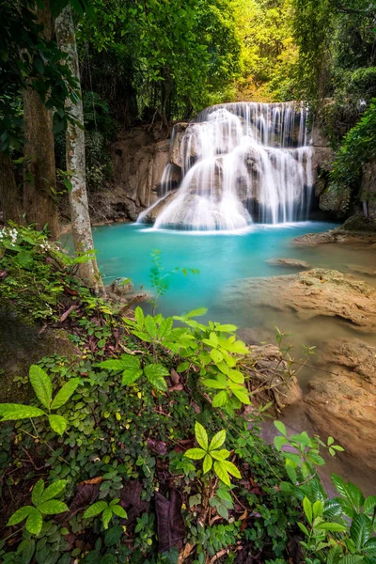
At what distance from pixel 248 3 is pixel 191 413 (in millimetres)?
32641

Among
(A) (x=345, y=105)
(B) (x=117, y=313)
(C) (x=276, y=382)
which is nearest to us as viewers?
(B) (x=117, y=313)

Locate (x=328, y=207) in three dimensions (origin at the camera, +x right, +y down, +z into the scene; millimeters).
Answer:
(7181, -3819, 13078)

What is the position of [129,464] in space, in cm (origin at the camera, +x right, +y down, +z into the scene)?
(-27, 83, 116)

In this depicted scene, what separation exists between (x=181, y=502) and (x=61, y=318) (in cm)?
130

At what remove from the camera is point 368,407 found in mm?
2590

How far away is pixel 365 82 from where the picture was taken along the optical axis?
1140 centimetres

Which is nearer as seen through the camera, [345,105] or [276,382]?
[276,382]

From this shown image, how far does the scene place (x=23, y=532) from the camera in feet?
2.97

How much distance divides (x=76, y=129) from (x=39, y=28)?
91.2 inches

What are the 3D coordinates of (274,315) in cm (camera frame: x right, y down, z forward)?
(157, 60, 462)

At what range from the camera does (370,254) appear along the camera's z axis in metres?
7.88

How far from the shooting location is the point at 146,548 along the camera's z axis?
3.17ft

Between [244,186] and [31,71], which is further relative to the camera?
[244,186]

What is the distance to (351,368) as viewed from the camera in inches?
127

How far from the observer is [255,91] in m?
20.8

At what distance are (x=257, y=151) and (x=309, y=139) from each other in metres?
3.38

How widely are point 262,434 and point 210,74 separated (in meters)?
16.8

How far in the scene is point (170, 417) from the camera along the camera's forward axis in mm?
1461

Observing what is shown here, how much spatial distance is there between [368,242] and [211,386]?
1005cm

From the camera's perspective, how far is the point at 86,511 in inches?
37.7

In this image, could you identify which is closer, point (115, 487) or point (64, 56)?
point (115, 487)

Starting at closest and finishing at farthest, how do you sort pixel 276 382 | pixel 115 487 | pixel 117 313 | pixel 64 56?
pixel 115 487 < pixel 64 56 < pixel 117 313 < pixel 276 382
